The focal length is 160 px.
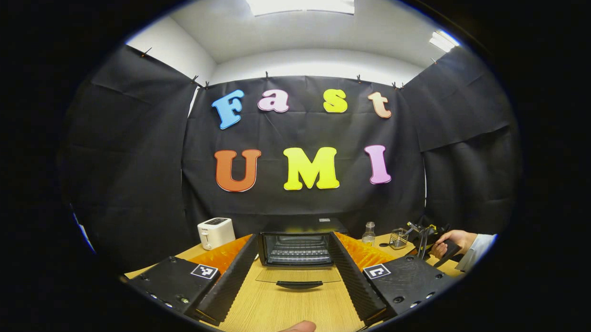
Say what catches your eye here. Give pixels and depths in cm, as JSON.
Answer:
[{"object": "oven", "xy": [299, 248], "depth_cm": 57.4}]

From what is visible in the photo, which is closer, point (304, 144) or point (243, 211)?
point (243, 211)

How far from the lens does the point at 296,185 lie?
86.3 cm

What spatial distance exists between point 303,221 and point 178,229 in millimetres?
780

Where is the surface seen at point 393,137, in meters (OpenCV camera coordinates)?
(0.685, -0.234, 0.882)

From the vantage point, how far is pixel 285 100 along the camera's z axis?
3.268 feet

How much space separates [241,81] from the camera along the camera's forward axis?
1.00 m

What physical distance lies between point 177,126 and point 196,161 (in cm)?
31.3

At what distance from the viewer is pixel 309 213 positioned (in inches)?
32.13

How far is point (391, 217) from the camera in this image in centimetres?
79.9

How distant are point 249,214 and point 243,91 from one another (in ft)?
3.26

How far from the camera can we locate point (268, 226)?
21.25 inches

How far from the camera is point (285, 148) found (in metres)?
0.94

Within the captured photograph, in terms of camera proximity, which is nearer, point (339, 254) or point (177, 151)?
point (339, 254)

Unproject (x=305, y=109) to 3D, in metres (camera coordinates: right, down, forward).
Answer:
(0.073, -0.454, 0.995)

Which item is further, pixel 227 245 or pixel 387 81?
pixel 387 81

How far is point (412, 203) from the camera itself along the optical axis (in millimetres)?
793

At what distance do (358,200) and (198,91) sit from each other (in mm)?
1513
